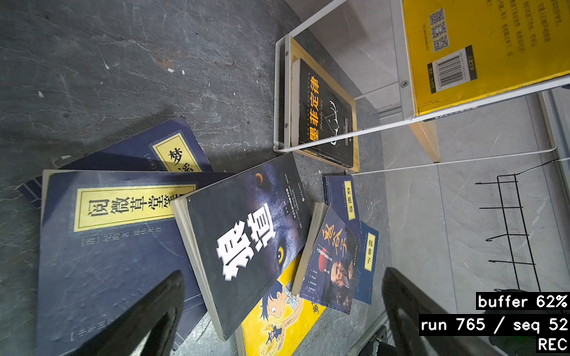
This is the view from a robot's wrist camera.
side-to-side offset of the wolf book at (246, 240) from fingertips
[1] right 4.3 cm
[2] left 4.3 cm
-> [2] left 4.3 cm
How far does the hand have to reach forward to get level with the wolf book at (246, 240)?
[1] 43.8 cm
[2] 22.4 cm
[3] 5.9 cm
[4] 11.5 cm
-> [4] 11.5 cm
